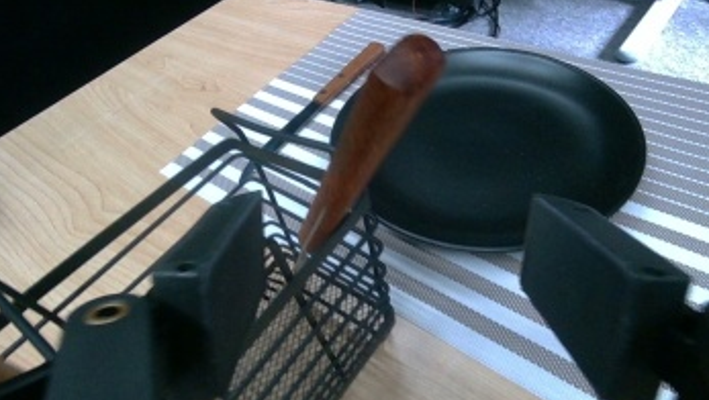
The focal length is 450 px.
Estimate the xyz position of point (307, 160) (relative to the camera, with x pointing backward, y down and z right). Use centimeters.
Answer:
(-36.1, -3.2, -3.8)

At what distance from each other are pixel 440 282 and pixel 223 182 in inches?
7.37

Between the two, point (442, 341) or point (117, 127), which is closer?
point (442, 341)

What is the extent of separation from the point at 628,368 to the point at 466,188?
0.788 ft

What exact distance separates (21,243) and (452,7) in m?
1.534

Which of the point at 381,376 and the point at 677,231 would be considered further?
the point at 677,231

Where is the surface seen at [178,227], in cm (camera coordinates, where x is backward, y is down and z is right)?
(-33.0, 2.1, -13.1)

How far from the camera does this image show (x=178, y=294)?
7.0 cm

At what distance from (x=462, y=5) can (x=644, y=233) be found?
1.436 metres

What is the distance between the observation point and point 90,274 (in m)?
0.315

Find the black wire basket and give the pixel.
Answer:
(311, 321)

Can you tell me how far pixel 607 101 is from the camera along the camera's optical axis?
31.9 cm

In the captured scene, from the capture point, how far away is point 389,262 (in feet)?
0.946

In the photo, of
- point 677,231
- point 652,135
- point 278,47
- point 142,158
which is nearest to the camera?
point 677,231

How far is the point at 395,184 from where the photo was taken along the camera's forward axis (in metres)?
0.317

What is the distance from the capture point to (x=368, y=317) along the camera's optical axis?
0.794 feet

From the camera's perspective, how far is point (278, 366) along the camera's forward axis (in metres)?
0.249

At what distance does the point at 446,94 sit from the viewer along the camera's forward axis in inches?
14.54
